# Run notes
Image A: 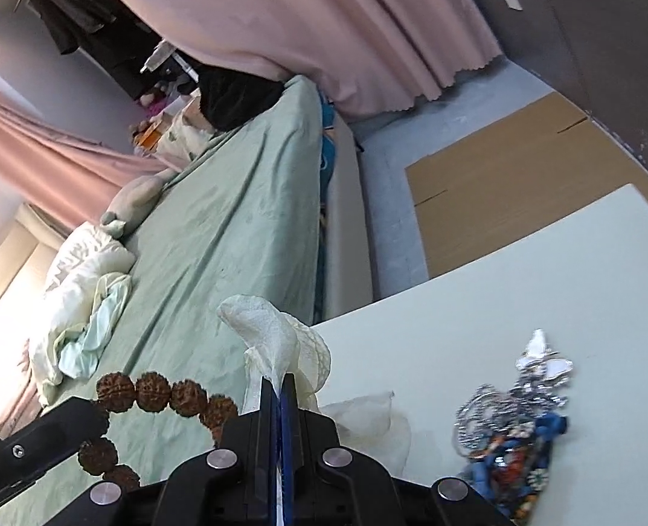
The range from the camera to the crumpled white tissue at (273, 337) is 12.4 cm.
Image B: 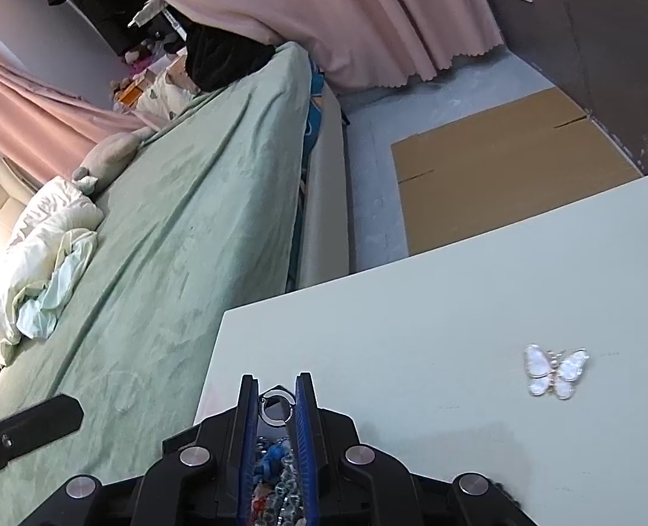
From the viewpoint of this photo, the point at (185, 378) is 35.3 cm away.
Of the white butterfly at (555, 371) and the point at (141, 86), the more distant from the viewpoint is the point at (141, 86).
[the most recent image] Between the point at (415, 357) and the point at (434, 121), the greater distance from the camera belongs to the point at (434, 121).
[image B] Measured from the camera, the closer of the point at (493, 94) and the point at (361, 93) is the point at (493, 94).
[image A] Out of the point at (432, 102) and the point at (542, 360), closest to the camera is the point at (542, 360).
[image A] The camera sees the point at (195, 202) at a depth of 113.6 cm.
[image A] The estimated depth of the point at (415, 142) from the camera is 141.7 cm.
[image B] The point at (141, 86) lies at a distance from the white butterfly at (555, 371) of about 196.1 cm.
